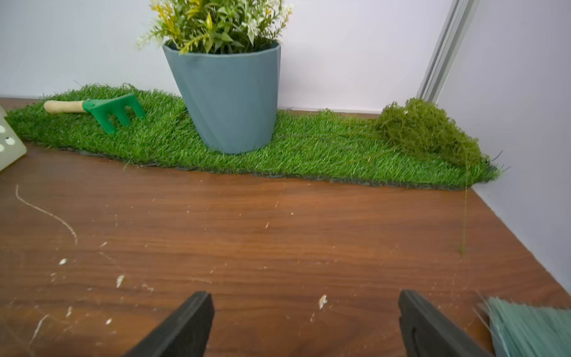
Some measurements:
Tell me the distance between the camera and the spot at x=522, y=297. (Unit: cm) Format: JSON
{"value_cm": 17.5}
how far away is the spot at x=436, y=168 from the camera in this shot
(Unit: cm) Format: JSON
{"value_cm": 28.7}
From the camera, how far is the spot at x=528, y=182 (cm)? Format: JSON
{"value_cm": 22.8}
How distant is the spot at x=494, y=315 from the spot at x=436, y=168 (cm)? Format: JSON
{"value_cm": 18.5}
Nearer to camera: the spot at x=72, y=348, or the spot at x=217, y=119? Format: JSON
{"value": "spot at x=72, y=348"}
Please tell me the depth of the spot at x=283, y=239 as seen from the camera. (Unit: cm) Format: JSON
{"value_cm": 22.4}
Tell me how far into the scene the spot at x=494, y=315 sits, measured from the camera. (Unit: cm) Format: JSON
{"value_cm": 14.9}
